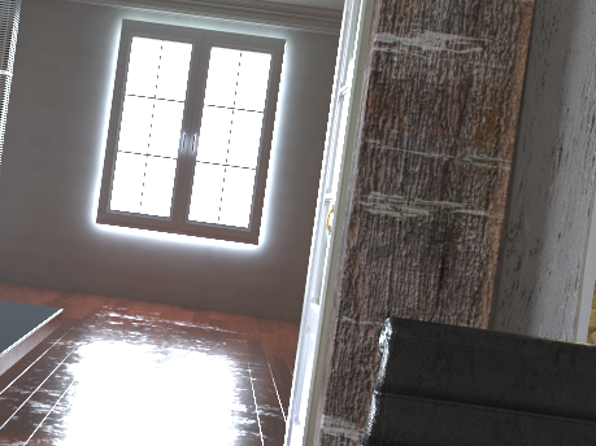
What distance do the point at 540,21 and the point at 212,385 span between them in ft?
18.0

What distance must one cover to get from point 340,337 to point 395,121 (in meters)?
0.26

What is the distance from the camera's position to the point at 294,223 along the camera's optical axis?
1118 cm

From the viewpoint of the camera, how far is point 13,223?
11.0 metres

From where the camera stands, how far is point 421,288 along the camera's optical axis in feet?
4.53

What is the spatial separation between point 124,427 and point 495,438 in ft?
14.2

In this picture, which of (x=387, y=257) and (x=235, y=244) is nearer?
(x=387, y=257)

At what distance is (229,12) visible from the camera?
11.0 metres

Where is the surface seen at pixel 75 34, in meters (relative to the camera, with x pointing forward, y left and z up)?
(10.99, 2.15, 1.83)

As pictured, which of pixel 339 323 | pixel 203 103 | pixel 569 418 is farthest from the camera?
pixel 203 103

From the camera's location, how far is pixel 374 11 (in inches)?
55.5

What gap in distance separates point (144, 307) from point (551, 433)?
9.48m

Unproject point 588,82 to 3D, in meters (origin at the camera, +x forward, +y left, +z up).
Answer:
(1.43, -0.35, 0.17)

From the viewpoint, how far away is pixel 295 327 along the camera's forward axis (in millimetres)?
10621

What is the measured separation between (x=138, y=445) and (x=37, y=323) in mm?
1650

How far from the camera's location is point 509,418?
1087 millimetres

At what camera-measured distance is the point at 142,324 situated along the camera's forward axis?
360 inches

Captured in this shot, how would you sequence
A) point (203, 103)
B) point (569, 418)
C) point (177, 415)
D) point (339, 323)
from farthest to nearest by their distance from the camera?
point (203, 103)
point (177, 415)
point (339, 323)
point (569, 418)

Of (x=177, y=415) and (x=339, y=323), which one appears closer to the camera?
(x=339, y=323)

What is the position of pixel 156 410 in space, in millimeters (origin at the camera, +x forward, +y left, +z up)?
(5732, 710, -943)

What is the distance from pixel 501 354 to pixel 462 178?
336mm

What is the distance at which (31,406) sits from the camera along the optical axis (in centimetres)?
536
